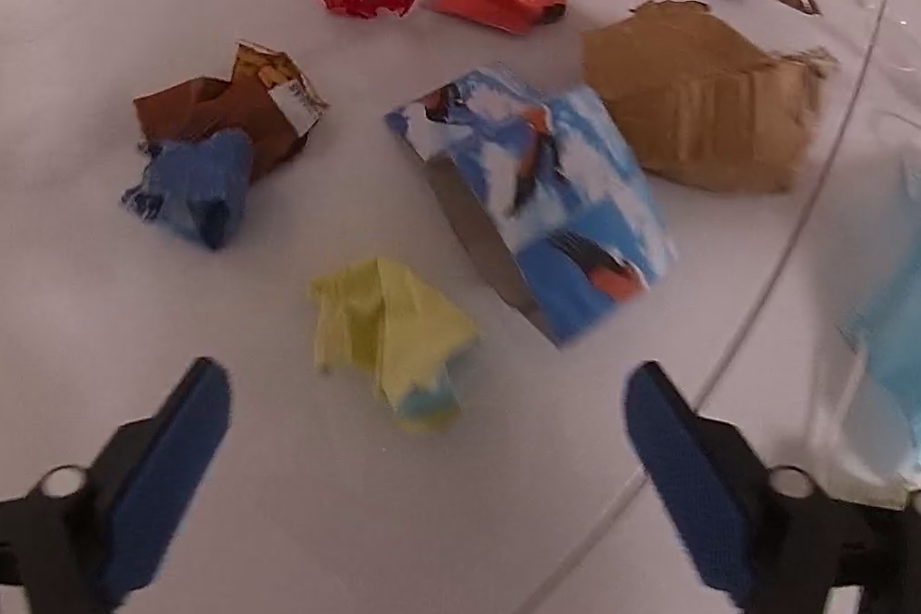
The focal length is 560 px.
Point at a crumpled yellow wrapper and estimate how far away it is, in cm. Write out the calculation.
Location: (380, 327)
Edges: (367, 374), (424, 280)
Size in the image = sqrt((424 - 367)**2 + (374 - 280)**2) = 110 px
Real size ~ 3.2 cm
Distance from the camera = focal length * real size / size in the image = 560 * 3.2 / 110 = 16.3 cm
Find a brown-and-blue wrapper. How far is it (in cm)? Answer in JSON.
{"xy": [218, 147], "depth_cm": 15.0}
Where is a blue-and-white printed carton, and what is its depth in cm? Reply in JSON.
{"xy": [543, 183], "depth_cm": 14.9}
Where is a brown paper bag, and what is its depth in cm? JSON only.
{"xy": [705, 111], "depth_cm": 15.2}
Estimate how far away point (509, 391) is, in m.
0.161
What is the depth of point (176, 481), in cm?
7.9
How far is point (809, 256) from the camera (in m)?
0.174
